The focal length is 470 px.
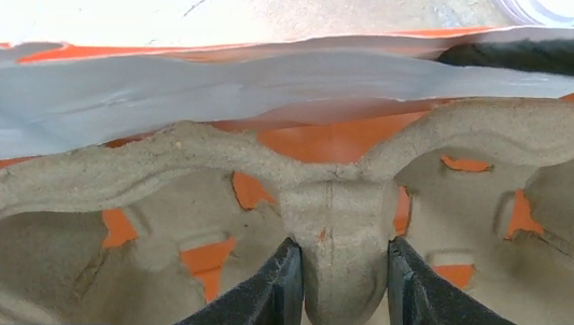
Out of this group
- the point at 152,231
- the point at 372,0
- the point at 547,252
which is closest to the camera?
the point at 547,252

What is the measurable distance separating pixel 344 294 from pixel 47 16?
28.7cm

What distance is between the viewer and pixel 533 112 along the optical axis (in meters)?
0.12

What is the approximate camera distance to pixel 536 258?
0.15 m

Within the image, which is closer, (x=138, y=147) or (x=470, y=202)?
(x=138, y=147)

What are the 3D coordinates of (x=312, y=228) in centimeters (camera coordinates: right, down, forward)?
(0.7, 1.9, 13.0)

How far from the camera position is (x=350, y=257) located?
12.9cm

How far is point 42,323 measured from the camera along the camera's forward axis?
142mm

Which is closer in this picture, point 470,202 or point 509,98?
point 509,98

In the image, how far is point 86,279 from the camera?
16.1cm

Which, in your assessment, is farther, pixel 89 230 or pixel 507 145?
pixel 89 230

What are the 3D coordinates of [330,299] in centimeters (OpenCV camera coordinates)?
(1.3, 4.0, 13.2)

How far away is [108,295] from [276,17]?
0.715 ft

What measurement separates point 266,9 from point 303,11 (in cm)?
2.4

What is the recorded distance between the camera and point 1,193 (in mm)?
129

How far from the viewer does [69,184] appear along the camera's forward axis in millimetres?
129

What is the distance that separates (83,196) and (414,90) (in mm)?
93

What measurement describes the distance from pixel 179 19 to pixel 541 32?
0.26 meters

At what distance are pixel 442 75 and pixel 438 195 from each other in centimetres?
4.4

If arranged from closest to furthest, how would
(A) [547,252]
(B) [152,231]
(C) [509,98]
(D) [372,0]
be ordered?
(C) [509,98] → (A) [547,252] → (B) [152,231] → (D) [372,0]

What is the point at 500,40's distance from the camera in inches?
4.56

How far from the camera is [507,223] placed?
0.15 metres

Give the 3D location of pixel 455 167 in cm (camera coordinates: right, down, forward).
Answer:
(5.4, 0.1, 14.6)
